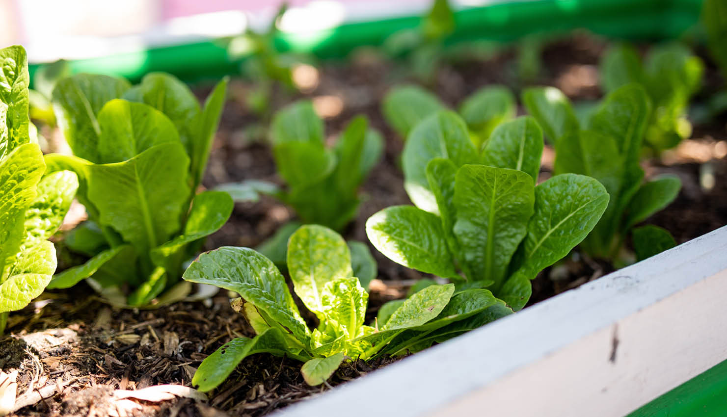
- bigger object the young lettuce seedling near column 326, row 303 | the dried wood chip near column 161, row 393: The young lettuce seedling.
- the dried wood chip near column 161, row 393 camera depth: 18 inches.
- viewer distance to the young lettuce seedling near column 326, row 303: 19 inches.
